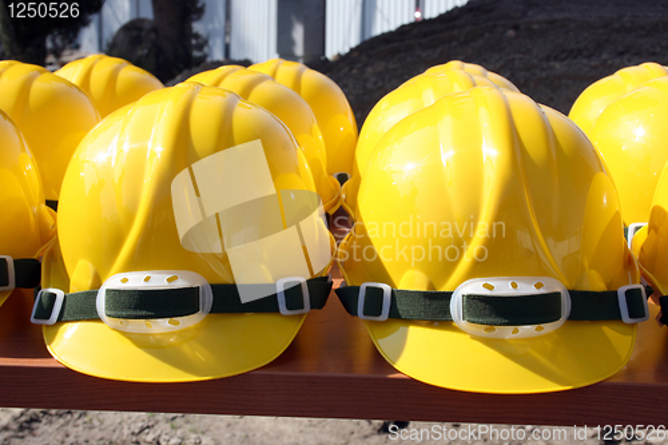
(1) Of the spot at (x=652, y=154) and the helmet brim at (x=504, y=357), which sits deeper in the scene?
[A] the spot at (x=652, y=154) [B] the helmet brim at (x=504, y=357)
Solution: [A]
(2) How far back from the lens is the white plastic buckle at (x=509, y=290)?
[A] 0.53 m [B] 1.09 m [C] 2.24 m [D] 4.62 m
Solution: [A]
(3) From the camera, how far is the yellow hard hat at (x=492, y=250)?
[A] 1.68 m [B] 0.54 m [C] 0.95 m [D] 2.98 m
Solution: [B]
(4) What's the range from the camera to the spot at (x=364, y=370)?
[A] 0.33 m [B] 0.53 m [C] 0.86 m
Solution: [B]
(5) How far away does the spot at (x=150, y=246) sit from the point where this was shot?
[A] 0.55 m [B] 1.85 m [C] 0.30 m [D] 1.01 m
Solution: [A]
(6) Please tell me the depth of the spot at (x=175, y=354) as seen from the camera.
[A] 0.85 m [B] 1.35 m [C] 0.54 m [D] 0.34 m
Solution: [C]
(7) Can you measure the spot at (x=364, y=370) to the helmet brim at (x=504, y=357)?
[A] 0.11 m [B] 0.07 m [C] 0.04 m [D] 0.17 m
Solution: [A]
